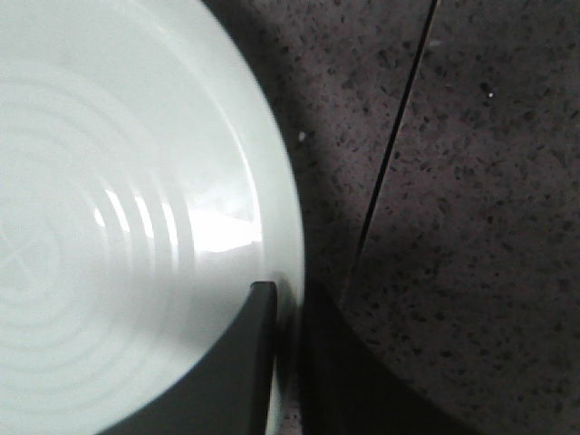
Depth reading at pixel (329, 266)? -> 12.8 cm
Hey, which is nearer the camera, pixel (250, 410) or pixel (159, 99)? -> pixel (250, 410)
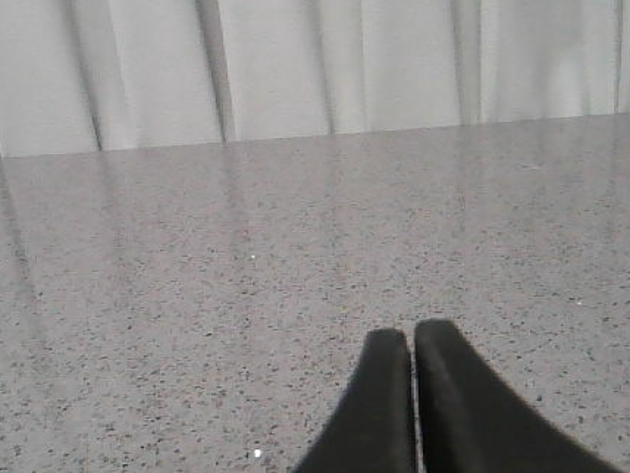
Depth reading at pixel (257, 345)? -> 37.3 cm
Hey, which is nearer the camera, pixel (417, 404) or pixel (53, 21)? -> pixel (417, 404)
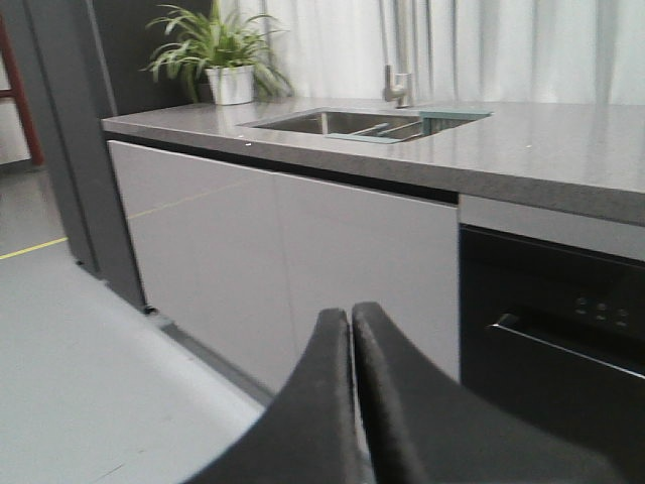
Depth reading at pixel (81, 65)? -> 175.6 cm
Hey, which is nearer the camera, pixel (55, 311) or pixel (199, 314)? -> pixel (199, 314)
